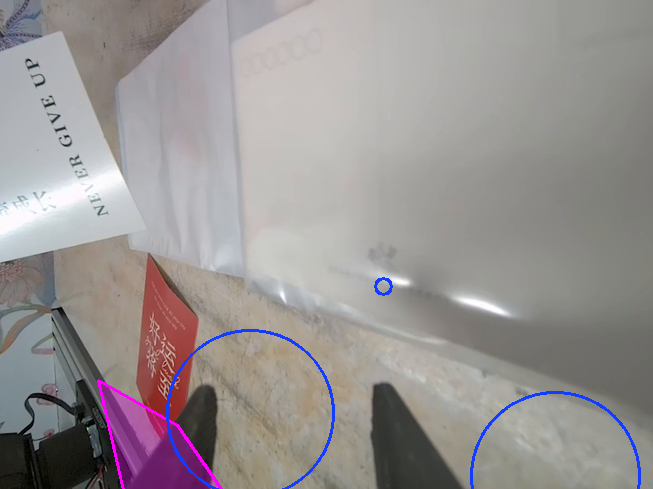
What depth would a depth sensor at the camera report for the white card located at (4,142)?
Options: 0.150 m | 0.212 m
0.150 m
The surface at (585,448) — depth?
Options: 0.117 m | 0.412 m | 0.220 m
0.117 m
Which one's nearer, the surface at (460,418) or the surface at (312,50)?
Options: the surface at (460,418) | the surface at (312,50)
the surface at (312,50)
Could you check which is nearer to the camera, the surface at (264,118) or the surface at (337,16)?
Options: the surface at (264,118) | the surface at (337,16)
the surface at (337,16)
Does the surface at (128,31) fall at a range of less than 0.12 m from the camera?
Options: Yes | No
No
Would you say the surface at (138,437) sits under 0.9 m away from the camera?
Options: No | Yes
Yes
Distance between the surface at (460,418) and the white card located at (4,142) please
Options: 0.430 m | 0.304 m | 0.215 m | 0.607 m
0.215 m
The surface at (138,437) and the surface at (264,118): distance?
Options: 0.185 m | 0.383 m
0.383 m
